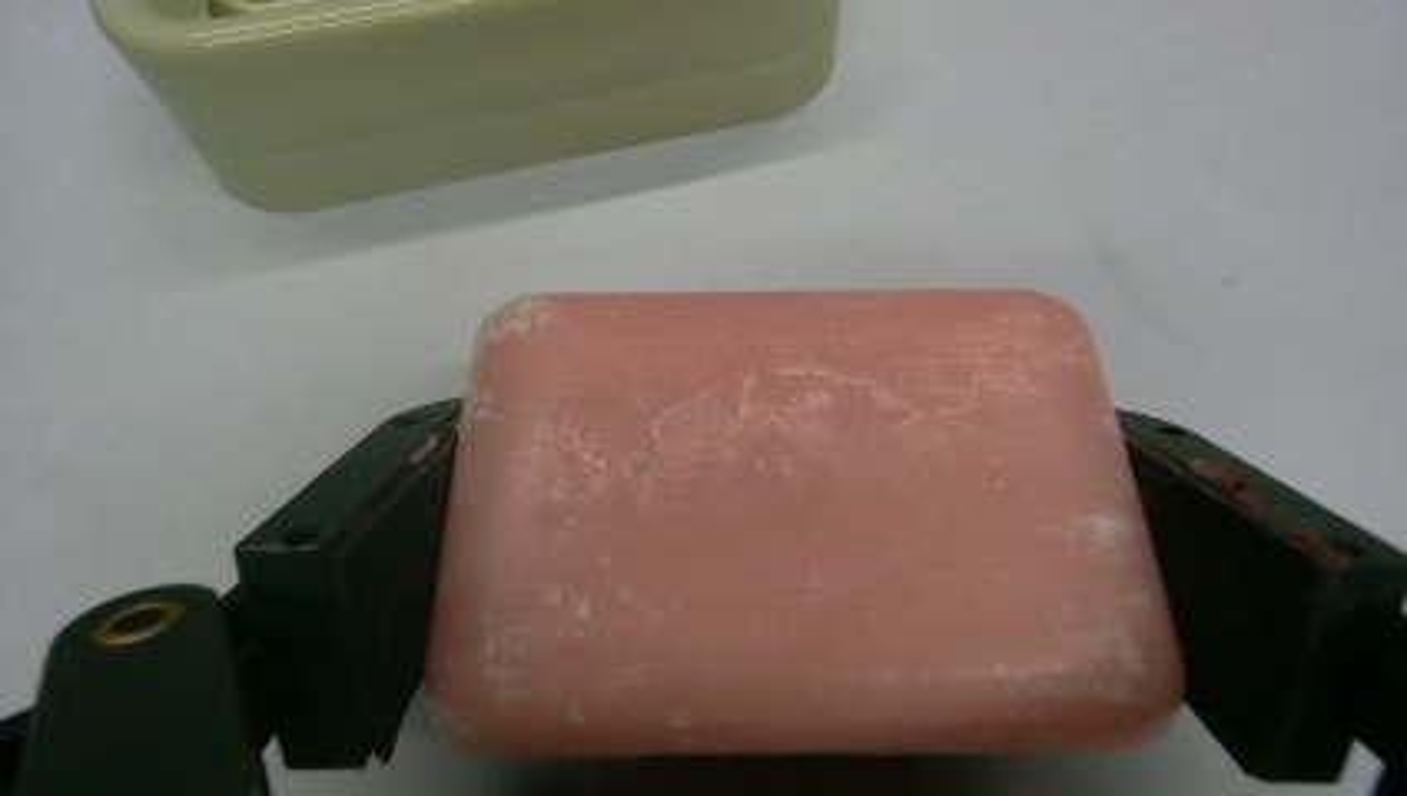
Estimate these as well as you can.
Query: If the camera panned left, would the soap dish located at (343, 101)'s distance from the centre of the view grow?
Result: no
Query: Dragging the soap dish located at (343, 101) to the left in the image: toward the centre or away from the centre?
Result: away from the centre
